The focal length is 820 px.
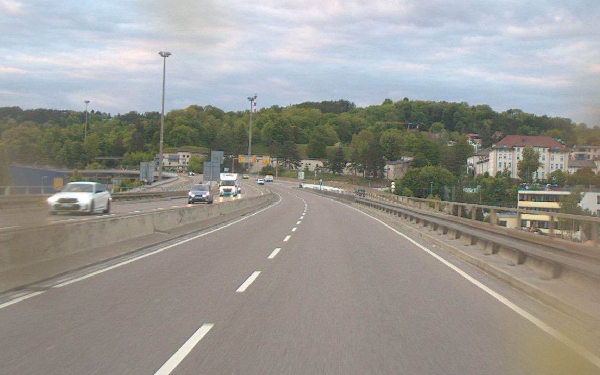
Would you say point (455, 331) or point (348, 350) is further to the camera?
point (455, 331)

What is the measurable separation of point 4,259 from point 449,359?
8.86 metres

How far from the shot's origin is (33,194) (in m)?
41.8

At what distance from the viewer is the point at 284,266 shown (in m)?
16.1

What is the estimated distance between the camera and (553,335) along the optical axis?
8.56 metres

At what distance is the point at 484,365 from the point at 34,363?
12.8ft

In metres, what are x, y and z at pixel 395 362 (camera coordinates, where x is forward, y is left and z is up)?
(7.20, -0.83, -1.46)

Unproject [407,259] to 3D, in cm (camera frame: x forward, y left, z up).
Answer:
(1774, -233, -150)

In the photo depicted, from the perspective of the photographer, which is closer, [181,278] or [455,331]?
[455,331]

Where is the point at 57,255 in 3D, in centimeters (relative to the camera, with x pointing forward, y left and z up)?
(1628, 467, -126)

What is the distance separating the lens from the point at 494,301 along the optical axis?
1116cm

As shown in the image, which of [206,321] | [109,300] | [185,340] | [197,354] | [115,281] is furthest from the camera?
[115,281]

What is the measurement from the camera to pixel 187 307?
10.6 metres

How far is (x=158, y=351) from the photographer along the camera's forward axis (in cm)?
782

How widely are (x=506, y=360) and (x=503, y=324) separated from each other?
2.07 m

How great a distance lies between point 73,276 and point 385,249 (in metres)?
9.03

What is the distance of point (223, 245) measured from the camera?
22.1m

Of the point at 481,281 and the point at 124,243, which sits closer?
the point at 481,281

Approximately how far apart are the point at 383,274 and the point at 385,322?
537 cm

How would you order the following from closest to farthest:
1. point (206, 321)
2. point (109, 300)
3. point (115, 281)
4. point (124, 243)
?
1. point (206, 321)
2. point (109, 300)
3. point (115, 281)
4. point (124, 243)

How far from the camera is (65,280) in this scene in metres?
13.8

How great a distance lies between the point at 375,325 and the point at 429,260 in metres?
8.80

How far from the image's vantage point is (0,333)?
890 centimetres
